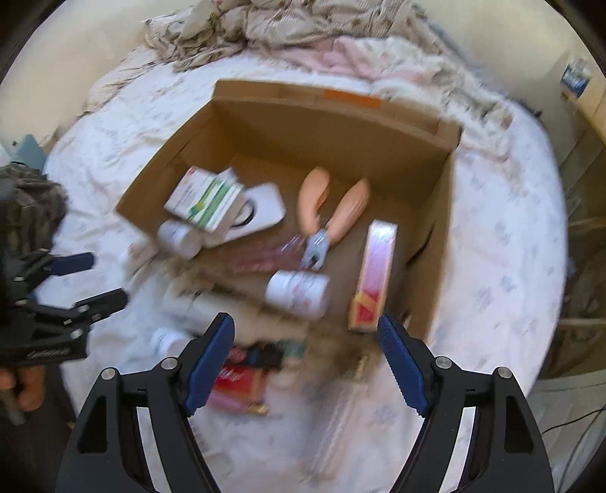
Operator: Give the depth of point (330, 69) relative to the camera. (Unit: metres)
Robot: Point (330, 69) sits about 0.43 m away.
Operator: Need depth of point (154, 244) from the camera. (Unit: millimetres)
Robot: I'd say 240 mm.
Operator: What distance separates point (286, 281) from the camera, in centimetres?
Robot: 20 cm or so.
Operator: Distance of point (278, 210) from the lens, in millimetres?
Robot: Maybe 253 mm.
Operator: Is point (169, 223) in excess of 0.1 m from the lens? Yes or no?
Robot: yes
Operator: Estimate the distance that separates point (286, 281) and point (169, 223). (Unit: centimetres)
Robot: It comes to 16 cm.
